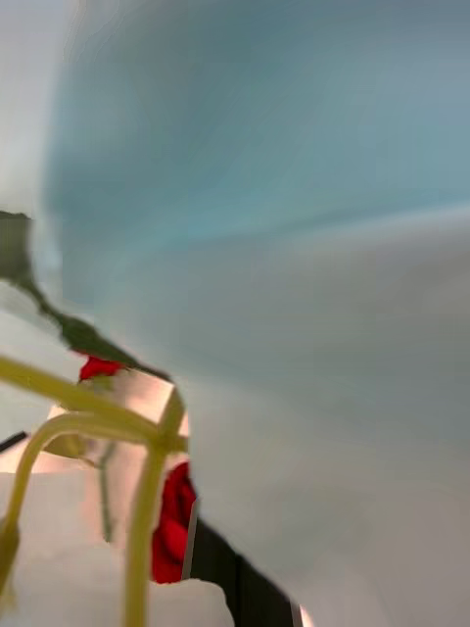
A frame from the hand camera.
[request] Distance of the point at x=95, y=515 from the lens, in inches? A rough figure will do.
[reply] 14 in.
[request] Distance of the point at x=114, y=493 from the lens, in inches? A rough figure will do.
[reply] 14 in.
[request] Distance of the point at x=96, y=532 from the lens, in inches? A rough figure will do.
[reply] 14 in.
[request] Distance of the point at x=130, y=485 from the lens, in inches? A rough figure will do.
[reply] 14 in.
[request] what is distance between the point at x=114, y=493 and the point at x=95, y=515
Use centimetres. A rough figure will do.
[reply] 3 cm.
